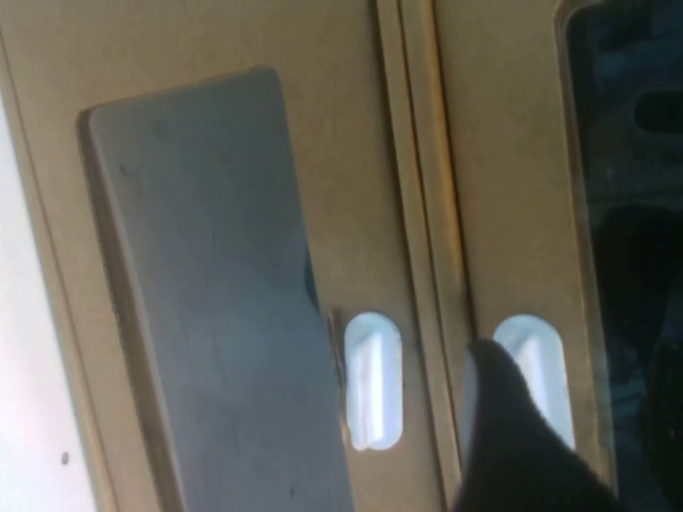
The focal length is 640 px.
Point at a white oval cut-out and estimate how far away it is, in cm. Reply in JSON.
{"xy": [374, 357], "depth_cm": 16.9}
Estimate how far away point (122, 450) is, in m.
0.229
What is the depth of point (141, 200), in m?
0.202
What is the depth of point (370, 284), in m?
0.171
